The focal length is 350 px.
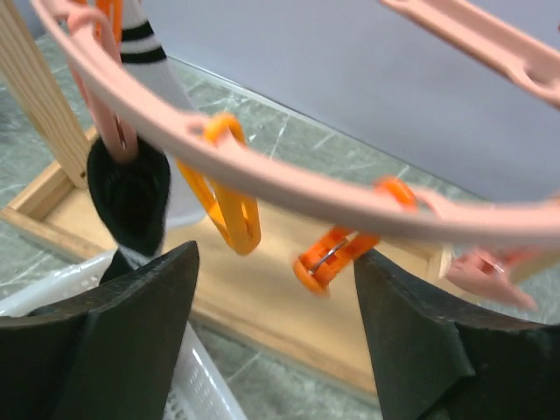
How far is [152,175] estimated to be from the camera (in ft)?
0.57

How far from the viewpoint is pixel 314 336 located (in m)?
0.45

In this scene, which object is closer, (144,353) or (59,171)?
(144,353)

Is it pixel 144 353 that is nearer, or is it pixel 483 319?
pixel 483 319

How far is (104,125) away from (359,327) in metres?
0.41

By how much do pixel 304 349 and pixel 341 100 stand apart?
1.403 ft

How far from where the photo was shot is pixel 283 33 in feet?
1.90

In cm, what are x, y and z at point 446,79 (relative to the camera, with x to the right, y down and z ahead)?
(23.7, -19.1, 50.4)

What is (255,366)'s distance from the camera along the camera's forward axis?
1.391 feet

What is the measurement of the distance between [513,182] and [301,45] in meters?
0.42

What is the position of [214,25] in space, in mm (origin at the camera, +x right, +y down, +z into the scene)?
(-132, -335, 627)

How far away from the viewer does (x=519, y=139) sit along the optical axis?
51.5cm

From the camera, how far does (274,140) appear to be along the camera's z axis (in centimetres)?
62.0

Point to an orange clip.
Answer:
[333,257]

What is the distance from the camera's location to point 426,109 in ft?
1.81

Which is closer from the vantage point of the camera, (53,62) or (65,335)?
(65,335)

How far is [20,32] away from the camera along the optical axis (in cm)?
34.2

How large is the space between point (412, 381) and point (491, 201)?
63.3 cm
